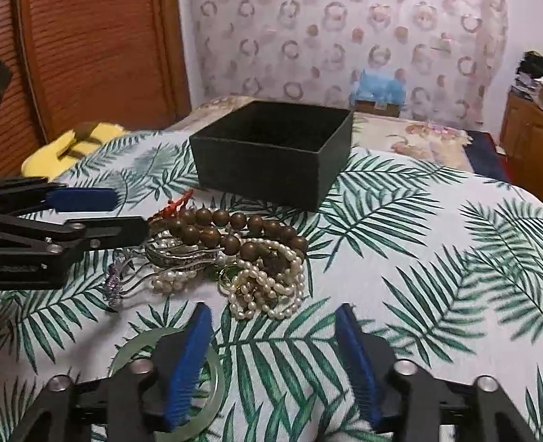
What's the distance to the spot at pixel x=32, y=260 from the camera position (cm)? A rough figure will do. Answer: From where the picture was taken, the spot at pixel x=32, y=260 is about 9 cm away.
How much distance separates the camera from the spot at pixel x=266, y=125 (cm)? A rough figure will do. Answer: The scene depth at the spot at pixel x=266, y=125 is 35 cm.
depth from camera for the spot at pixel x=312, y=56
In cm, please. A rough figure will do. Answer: The camera sees the spot at pixel x=312, y=56 at a depth of 185 cm.
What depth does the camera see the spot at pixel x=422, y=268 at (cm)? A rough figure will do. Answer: The spot at pixel x=422, y=268 is at a depth of 19 cm.
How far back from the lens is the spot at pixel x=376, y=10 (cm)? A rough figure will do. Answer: From the viewpoint of this photo, the spot at pixel x=376, y=10 is 151 cm away.
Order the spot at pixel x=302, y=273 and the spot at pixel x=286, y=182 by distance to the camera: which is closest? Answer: The spot at pixel x=302, y=273 and the spot at pixel x=286, y=182 differ in depth, and the closer of them is the spot at pixel x=302, y=273.
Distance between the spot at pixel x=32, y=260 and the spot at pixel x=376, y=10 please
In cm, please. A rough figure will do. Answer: distance from the spot at pixel x=32, y=260 to the spot at pixel x=376, y=10 is roughly 219 cm
